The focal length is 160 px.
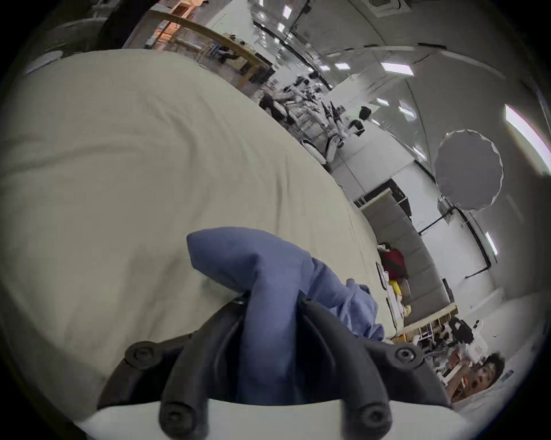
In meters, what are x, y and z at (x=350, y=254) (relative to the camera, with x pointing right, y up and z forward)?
(0.250, -0.114, 0.503)

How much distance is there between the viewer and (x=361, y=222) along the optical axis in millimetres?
1090

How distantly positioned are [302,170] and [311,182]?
0.06 metres

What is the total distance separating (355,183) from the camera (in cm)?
296.7

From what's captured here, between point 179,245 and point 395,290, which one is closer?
point 179,245

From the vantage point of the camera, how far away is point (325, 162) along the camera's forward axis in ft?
8.45

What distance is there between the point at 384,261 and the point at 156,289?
1.21 meters

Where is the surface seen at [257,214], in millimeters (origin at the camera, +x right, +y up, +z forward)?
(-29, 9, 255)

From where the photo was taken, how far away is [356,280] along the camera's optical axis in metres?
0.43

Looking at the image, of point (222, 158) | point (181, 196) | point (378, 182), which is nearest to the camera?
point (181, 196)

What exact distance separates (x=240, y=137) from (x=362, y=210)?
1439mm

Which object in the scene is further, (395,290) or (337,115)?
(337,115)

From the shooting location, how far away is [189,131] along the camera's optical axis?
0.24 m

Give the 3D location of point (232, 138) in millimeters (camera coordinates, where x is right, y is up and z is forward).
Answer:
(-101, 190, 339)

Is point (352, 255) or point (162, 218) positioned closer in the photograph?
point (162, 218)

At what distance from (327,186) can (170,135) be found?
757mm

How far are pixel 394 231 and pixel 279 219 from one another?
4.113ft

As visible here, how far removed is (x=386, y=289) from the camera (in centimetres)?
69.2

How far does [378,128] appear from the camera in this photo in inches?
110.33

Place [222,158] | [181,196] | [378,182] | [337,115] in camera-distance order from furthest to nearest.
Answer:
[378,182] → [337,115] → [222,158] → [181,196]

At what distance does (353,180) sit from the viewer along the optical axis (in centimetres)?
303.2

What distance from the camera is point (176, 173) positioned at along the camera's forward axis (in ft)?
0.58

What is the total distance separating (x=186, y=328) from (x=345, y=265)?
0.41 meters
